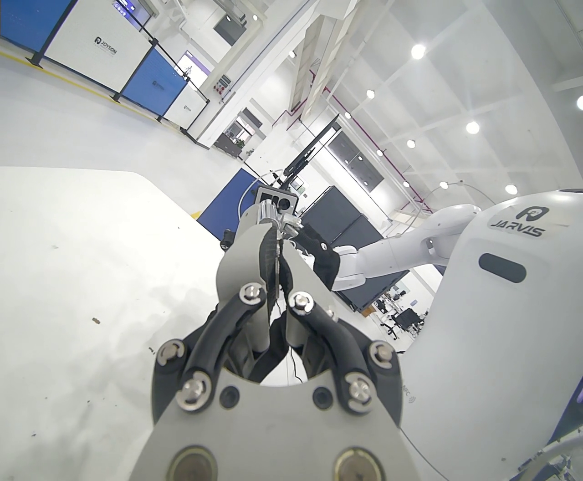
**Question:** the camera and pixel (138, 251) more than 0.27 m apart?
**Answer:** Yes.

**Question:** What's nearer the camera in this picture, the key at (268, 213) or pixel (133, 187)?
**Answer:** The key at (268, 213).

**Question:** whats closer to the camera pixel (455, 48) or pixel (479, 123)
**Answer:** Pixel (455, 48).

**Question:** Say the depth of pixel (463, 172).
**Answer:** 4.49 m.

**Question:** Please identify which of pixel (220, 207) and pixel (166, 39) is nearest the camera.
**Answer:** Pixel (220, 207).

